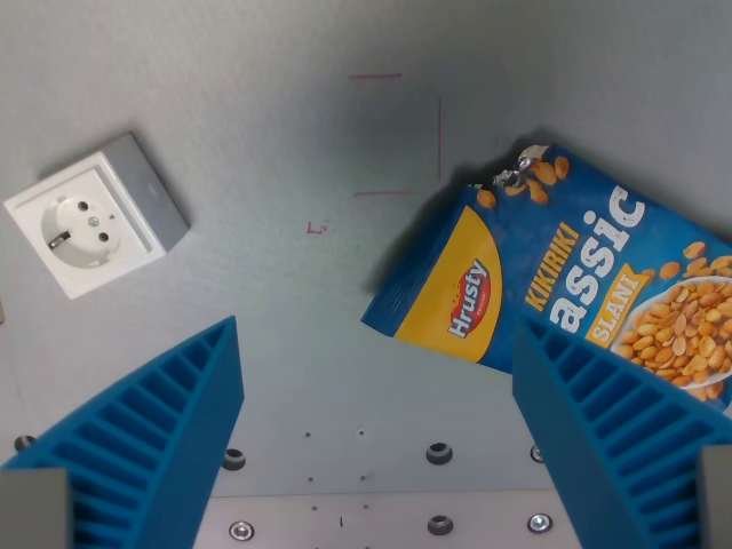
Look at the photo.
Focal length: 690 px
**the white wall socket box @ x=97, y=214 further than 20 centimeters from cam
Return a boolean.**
True

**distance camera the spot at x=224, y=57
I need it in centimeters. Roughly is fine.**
Maybe 37 centimeters.

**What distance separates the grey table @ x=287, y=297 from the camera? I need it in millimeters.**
Roughly 430 millimeters.

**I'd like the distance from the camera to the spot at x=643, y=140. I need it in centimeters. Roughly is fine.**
It's roughly 39 centimeters from the lens.

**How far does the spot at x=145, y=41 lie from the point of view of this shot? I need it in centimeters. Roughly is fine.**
Approximately 37 centimeters.

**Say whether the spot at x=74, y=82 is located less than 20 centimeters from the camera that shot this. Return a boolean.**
False

